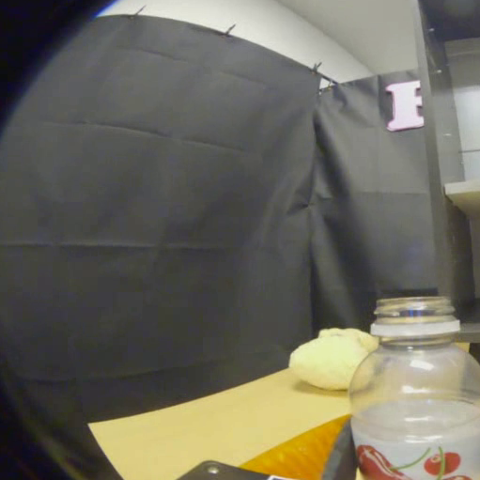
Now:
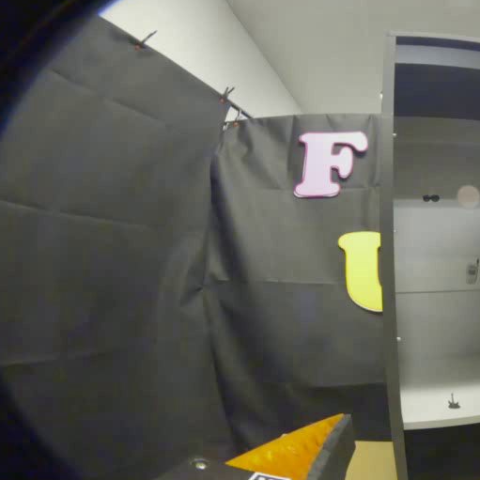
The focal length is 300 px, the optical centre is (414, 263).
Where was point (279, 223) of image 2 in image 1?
[375, 150]
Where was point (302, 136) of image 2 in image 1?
[388, 87]
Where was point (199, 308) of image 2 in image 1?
[303, 220]
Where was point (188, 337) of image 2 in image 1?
[291, 244]
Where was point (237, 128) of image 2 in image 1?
[331, 91]
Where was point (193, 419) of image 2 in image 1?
[282, 318]
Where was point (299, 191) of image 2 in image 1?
[391, 126]
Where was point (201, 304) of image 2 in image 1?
[305, 217]
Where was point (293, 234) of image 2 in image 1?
[388, 157]
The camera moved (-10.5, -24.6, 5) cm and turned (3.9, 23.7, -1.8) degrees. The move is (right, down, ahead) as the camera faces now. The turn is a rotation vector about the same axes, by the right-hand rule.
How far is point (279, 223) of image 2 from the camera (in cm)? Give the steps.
Same point in image 1: (375, 150)
Lens distortion: too large to triangulate
Depth by eye ≈ 77.0 cm
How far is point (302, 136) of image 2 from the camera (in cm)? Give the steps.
Same point in image 1: (388, 87)
Lens distortion: too large to triangulate
Depth by eye ≈ 84.4 cm
